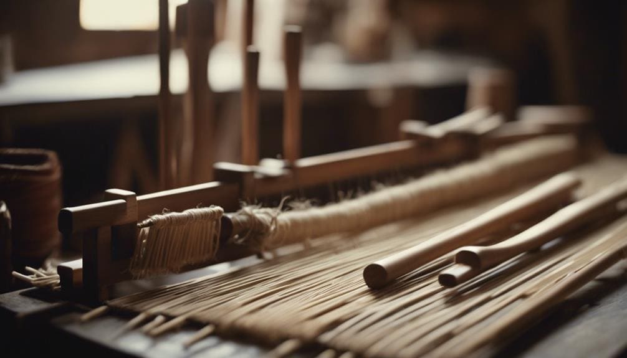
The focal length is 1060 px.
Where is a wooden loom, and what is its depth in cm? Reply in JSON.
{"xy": [250, 185], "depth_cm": 111.4}
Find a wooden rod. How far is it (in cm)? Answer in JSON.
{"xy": [473, 229], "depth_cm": 109.0}
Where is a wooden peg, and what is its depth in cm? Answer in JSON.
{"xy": [291, 94], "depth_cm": 121.4}
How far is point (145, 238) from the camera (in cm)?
99.3
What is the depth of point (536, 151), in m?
1.550
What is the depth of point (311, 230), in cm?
114.8
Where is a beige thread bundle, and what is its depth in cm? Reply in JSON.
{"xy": [346, 214], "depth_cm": 118.8}
